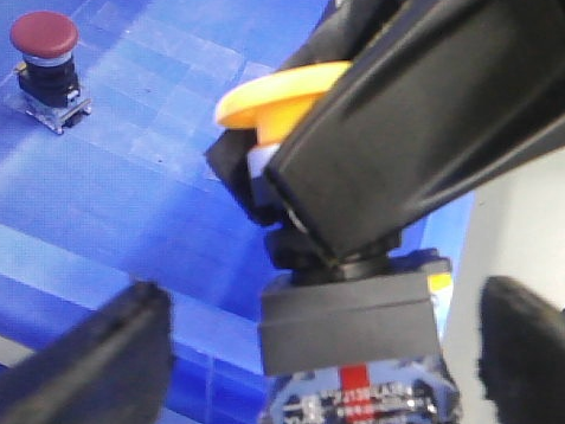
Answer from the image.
Q1. Find the depth of the surface at x=366, y=205.
1) 3.9in
2) 2.5in
A1. 1

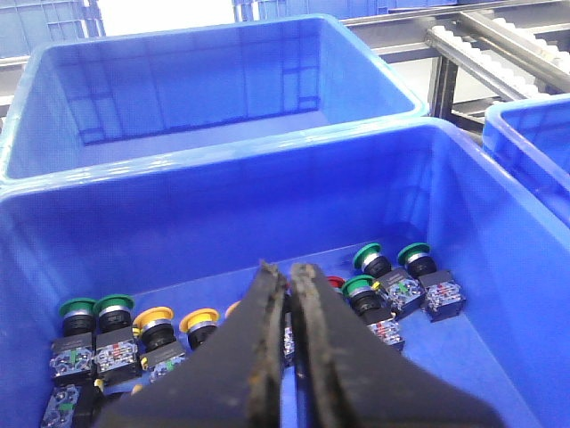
Q2. Find the depth of the surface at x=321, y=399.
1) 2.0in
2) 3.0in
A2. 2

